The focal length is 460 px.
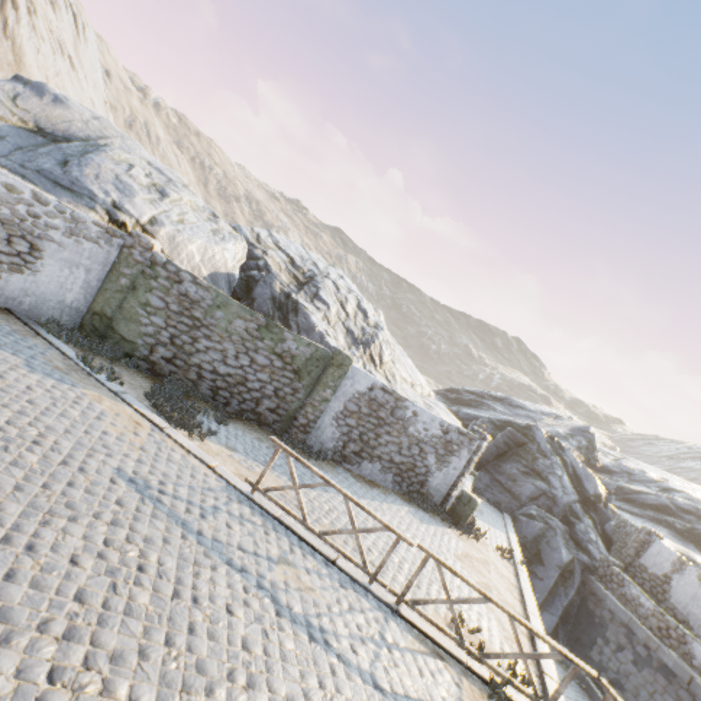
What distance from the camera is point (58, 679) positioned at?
13.0 ft

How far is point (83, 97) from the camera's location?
4462 cm

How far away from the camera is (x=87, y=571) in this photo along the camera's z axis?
5.26 meters

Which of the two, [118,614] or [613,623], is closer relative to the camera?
[118,614]

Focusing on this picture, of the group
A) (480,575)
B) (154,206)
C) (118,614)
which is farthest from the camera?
(154,206)

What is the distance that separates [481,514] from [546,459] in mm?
6453

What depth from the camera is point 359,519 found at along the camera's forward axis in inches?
450

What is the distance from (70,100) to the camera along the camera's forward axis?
1694cm

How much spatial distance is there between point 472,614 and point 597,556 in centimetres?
1473

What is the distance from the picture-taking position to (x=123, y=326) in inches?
488

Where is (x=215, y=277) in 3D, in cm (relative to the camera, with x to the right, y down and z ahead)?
(-460, -244, 1586)

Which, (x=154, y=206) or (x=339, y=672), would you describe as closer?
(x=339, y=672)

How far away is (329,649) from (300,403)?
8291 mm

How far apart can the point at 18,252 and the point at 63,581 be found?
30.2ft

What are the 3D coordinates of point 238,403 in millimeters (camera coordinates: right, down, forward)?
(-3311, 1591, 13608)

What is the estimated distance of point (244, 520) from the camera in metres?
8.27

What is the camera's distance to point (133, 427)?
927 centimetres

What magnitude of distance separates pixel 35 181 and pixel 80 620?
1166 centimetres

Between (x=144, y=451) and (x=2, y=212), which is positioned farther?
(x=2, y=212)

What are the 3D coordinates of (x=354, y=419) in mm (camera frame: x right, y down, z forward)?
(113, 2221, 14644)

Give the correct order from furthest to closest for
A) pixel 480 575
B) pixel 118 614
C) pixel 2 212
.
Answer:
pixel 480 575, pixel 2 212, pixel 118 614

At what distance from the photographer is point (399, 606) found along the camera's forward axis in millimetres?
8359

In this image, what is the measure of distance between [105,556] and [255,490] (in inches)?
151
